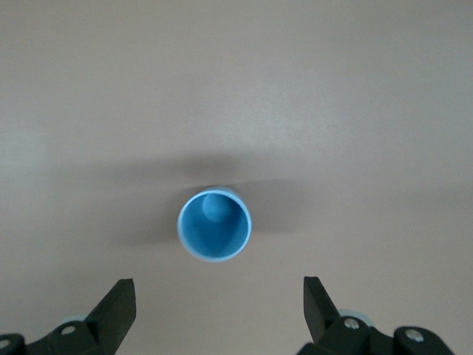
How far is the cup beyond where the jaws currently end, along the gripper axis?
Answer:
25.3 cm.
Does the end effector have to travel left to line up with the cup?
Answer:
Yep.
